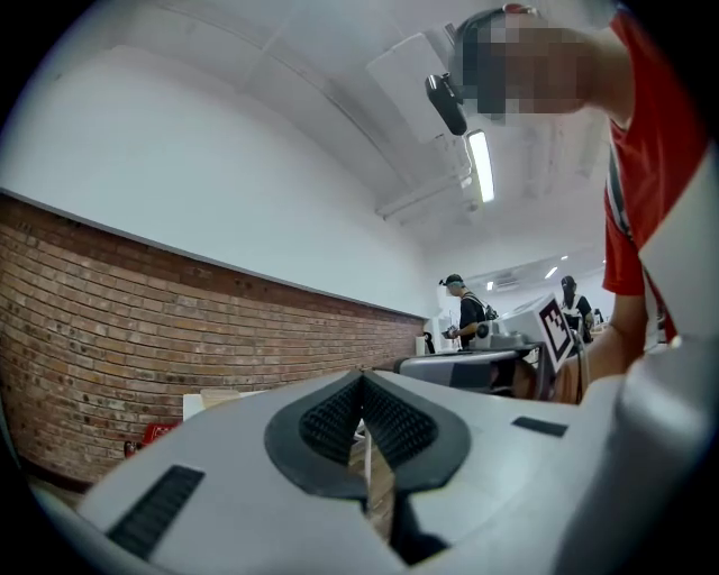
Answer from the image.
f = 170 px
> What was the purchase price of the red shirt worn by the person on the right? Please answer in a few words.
The photo cannot show that.
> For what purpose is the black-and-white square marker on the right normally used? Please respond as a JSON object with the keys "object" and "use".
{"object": "black-and-white square marker", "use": "allowing a camera to identify it and track its position and orientation"}
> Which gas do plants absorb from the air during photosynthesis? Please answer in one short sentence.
Plants absorb carbon dioxide during photosynthesis.
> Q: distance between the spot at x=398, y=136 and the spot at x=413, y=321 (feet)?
Approx. 9.5 ft
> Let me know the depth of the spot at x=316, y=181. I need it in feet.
Approx. 4.9 ft
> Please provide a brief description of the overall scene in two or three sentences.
The photo is a wide-angle indoor view with dark, textured gripper fingers in the foreground and a wall that is brick below and white above. A person in a red top leans in from the right, wearing a device on the head. Other people in dark clothing stand in the background beneath a white ceiling.
